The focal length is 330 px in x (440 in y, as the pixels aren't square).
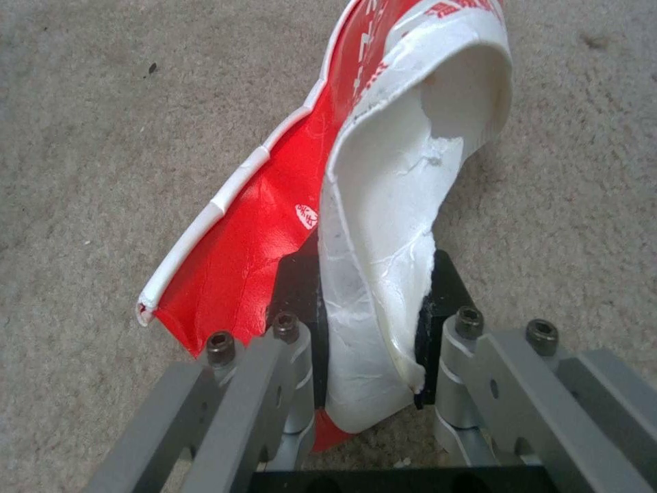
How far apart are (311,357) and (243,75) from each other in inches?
6.35

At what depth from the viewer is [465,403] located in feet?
0.29

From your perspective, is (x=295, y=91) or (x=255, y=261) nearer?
(x=255, y=261)

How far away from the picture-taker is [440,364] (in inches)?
3.57

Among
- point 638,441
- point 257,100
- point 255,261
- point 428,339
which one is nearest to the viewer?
point 638,441

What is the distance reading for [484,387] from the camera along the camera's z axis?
0.253ft

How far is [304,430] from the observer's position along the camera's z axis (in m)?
0.09

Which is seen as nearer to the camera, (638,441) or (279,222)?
(638,441)

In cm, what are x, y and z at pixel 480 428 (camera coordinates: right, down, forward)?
(4.0, 3.7, 8.9)

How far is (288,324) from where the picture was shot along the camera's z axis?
0.09 meters

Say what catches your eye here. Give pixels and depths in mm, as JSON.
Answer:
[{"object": "red-and-white wrapper", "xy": [382, 226], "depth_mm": 102}]

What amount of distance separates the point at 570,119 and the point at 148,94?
24.4 centimetres

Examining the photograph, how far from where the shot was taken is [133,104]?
0.668 ft

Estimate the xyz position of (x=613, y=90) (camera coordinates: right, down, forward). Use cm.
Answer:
(15.7, -6.5, 18.2)

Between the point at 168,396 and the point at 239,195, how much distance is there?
0.09 m

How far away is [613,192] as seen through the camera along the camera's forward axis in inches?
6.22

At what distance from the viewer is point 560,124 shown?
0.576 feet

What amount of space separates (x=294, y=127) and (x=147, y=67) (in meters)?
0.12
